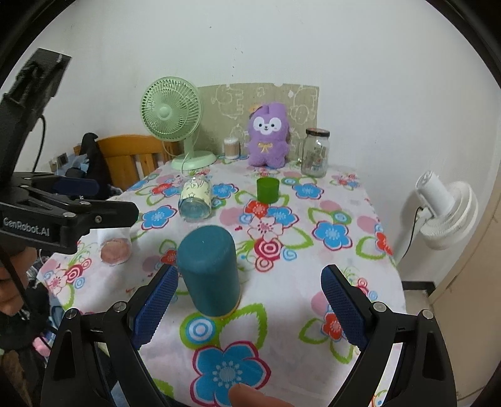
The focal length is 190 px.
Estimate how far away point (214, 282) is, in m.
0.170
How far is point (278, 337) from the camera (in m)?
0.193
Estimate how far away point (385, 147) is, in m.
0.555
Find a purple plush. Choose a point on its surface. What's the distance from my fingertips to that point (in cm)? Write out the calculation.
Where the fingertips would meet: at (250, 266), depth ≈ 12.9 cm
Purple plush: at (267, 138), depth ≈ 57.8 cm
Ahead = object depth - fingertip depth = 57.8 - 12.9 = 44.9 cm
Right of the fingertips ≈ 5.6 cm
Down from the fingertips ≈ -27.6 cm
Total distance = sqrt(ahead^2 + right^2 + down^2) = sqrt(44.9^2 + 5.6^2 + (-27.6)^2) = 53.0 cm
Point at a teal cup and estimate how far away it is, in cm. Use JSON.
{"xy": [209, 271], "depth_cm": 16.2}
